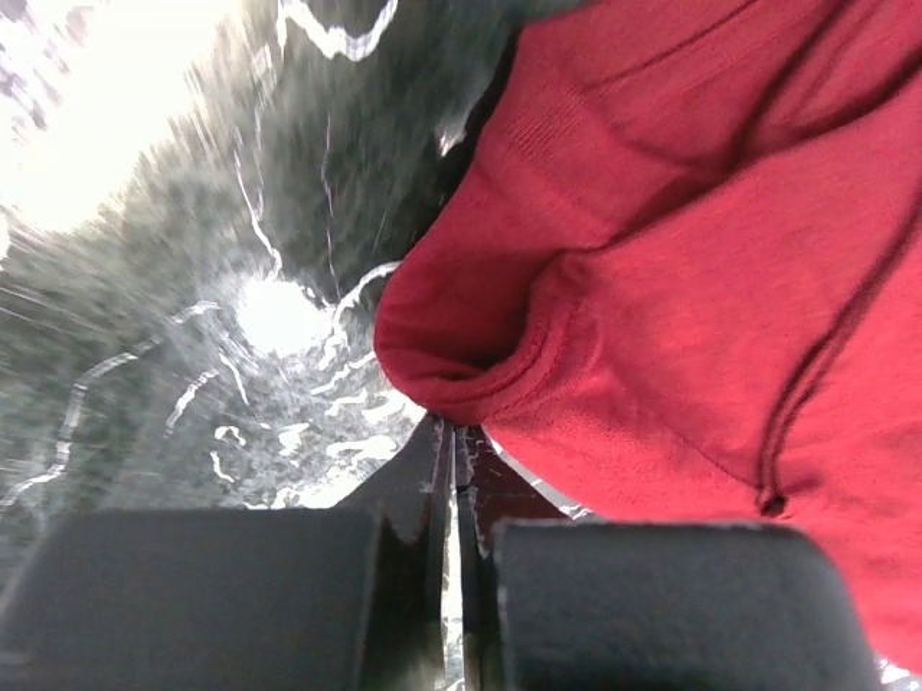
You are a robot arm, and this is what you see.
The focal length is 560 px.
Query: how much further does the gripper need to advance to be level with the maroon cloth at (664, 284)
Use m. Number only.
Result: 0.027
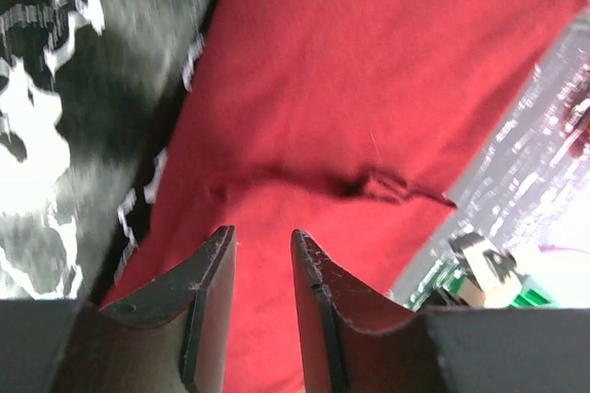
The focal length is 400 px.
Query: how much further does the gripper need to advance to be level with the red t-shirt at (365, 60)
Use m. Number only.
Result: 0.086
